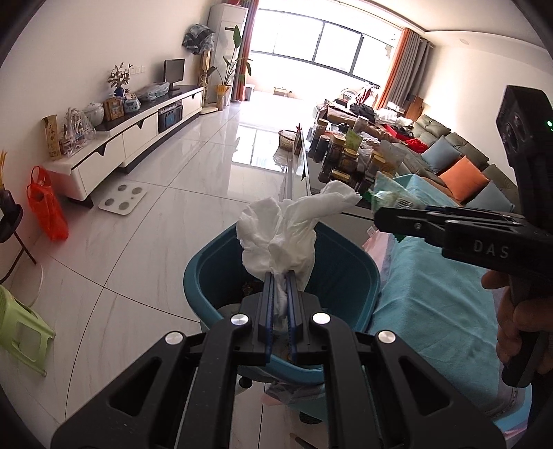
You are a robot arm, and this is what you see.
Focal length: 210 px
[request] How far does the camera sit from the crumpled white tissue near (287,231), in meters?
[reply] 0.138 meters
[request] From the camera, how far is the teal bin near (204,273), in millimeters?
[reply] 218 millimeters
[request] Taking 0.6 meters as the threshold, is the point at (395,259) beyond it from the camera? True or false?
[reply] false
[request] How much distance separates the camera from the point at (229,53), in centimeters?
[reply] 234.7 centimeters
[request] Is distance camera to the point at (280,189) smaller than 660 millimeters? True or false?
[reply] false
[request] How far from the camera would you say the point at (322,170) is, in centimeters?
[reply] 105.0 centimeters
